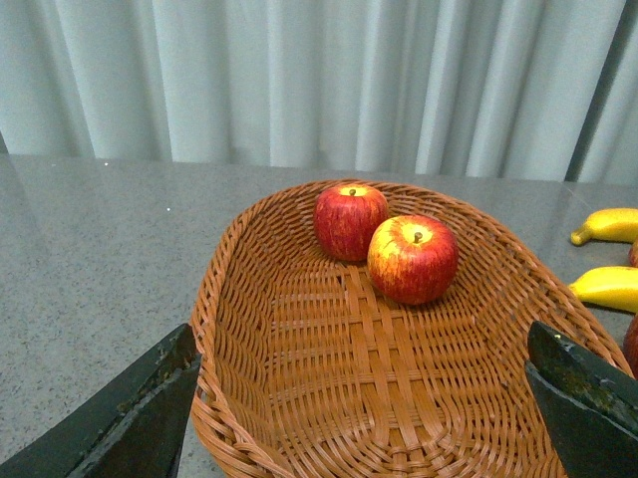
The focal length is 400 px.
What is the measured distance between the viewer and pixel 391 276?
0.984 feet

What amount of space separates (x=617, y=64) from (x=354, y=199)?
49.1cm

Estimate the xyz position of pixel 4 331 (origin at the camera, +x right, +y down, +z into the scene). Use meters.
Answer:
(-0.247, 0.068, 0.309)

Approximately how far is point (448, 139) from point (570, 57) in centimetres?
19.4

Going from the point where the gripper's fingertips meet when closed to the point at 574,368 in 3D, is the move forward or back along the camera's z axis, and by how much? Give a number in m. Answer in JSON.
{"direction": "back", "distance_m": 0.019}

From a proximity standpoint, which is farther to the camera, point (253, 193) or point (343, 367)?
point (253, 193)

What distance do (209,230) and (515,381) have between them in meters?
0.342

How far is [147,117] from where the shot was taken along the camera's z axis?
670 millimetres

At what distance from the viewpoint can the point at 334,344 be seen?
290 mm

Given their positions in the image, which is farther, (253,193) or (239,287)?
(253,193)

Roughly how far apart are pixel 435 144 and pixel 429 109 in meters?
0.058

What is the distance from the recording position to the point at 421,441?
0.226 meters

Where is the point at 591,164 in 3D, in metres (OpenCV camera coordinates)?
(0.437, -0.128, 0.631)

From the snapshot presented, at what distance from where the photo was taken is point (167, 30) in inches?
22.07

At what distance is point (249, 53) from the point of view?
1.969 ft

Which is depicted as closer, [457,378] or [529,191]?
[457,378]

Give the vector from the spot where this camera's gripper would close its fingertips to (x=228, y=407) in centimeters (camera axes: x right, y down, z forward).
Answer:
(-4.9, 5.0, 7.3)

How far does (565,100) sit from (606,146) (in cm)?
11.0

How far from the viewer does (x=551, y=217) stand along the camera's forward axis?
0.518 m

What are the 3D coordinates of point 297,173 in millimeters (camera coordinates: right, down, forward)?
(-34, -113, 636)

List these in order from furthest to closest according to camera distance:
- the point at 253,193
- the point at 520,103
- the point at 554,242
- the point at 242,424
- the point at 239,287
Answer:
the point at 520,103 > the point at 253,193 > the point at 554,242 > the point at 239,287 > the point at 242,424

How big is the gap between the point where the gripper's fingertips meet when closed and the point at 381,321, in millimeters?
218

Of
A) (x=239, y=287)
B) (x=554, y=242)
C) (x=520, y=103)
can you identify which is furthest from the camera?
(x=520, y=103)

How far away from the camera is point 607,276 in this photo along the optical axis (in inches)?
13.60

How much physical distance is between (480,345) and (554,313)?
5.8 centimetres

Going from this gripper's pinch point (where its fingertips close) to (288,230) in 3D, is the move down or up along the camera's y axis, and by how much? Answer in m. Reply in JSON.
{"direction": "up", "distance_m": 0.035}

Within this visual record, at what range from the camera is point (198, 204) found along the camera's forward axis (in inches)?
20.42
